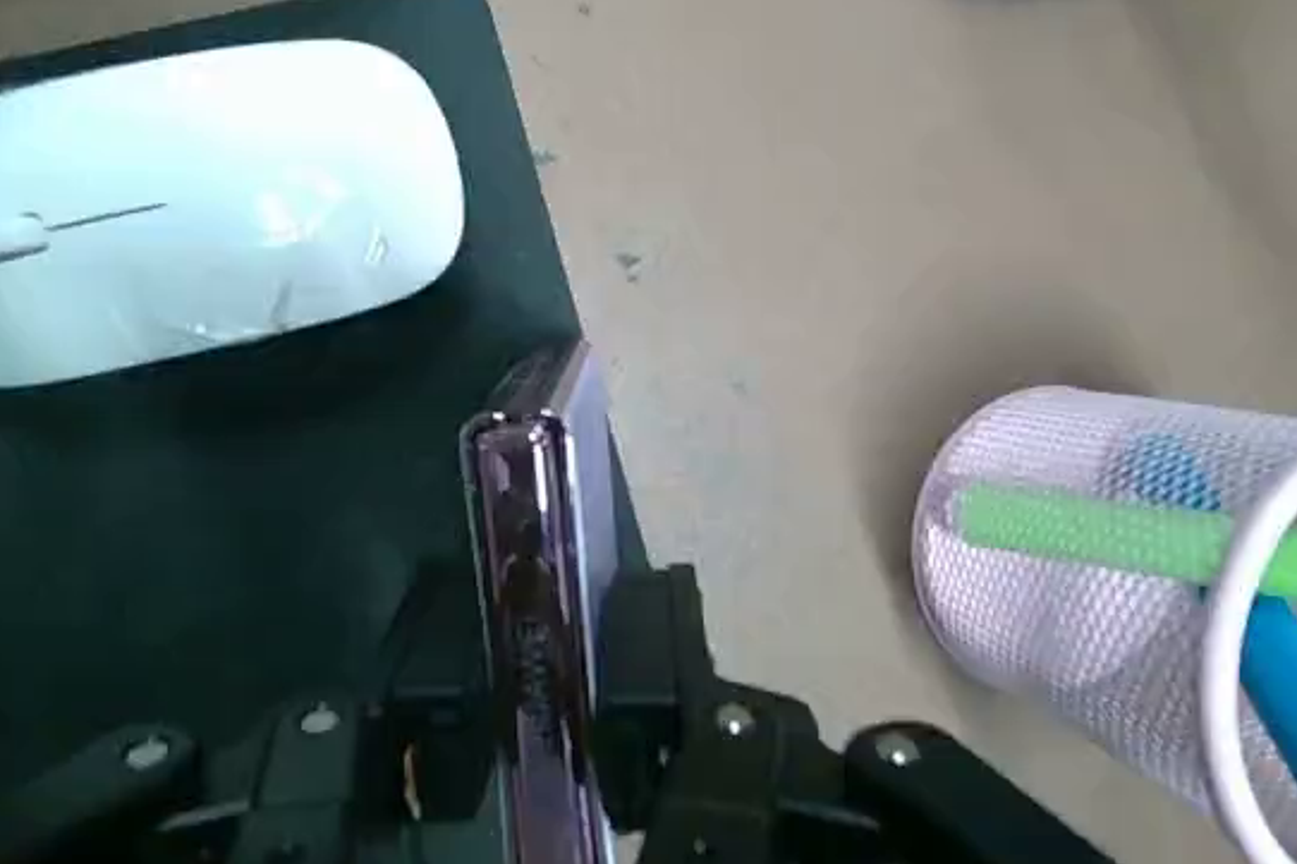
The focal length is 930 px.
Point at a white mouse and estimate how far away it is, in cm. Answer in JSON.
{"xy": [163, 209], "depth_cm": 17.6}
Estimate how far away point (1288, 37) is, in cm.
26.3
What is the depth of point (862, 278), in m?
0.236
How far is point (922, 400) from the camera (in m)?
0.240
